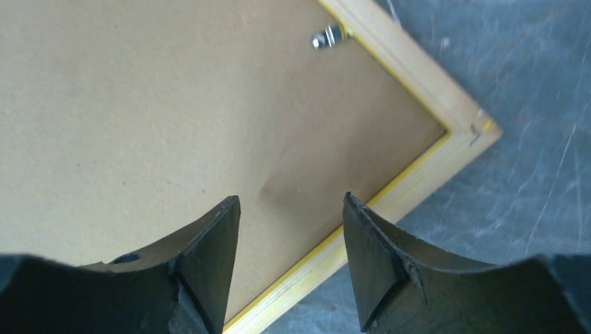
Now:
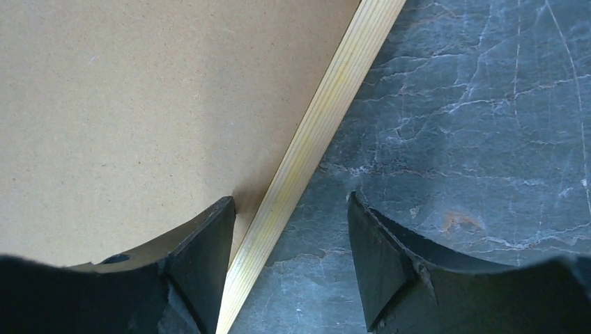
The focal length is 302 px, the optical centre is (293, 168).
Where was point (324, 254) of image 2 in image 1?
[335, 309]
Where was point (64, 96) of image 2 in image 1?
[153, 111]
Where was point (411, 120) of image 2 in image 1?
[443, 230]
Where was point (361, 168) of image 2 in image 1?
hidden
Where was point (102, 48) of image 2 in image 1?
[204, 85]
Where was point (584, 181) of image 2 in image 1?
hidden
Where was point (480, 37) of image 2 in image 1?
[519, 188]
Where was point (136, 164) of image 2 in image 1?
[199, 188]
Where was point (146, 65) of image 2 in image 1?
[238, 112]
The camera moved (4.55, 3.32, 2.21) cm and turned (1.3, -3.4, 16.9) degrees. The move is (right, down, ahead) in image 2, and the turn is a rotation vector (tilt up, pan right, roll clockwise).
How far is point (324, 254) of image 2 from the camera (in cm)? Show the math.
Match in image 1: (335, 309)
Lens distortion: small
Corrected for the turn = (335, 309) rotated by (-1.3, 3.4, -16.9) degrees = (395, 298)
Disparity in x = 395 - 324 = 71 px
Pixels from centre = 395 - 293 = 102 px
Depth = (focal length * move right - pixels from centre * move ahead) / disparity = (302 * 4.55 - 102 * 2.21) / 71 = (1374.1 - 225.42) / 71 = 1148.68 / 71 = 16.2 cm
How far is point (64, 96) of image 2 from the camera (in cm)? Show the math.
Match in image 1: (153, 111)
Lens distortion: small
Corrected for the turn = (153, 111) rotated by (-1.3, 3.4, -16.9) degrees = (165, 159)
Disparity in x = 165 - 64 = 101 px
Pixels from centre = 165 - 293 = -128 px
Depth = (focal length * move right - pixels from centre * move ahead) / disparity = (302 * 4.55 - (-128) * 2.21) / 101 = (1374.1 - (-282.88)) / 101 = 1656.98 / 101 = 16.4 cm
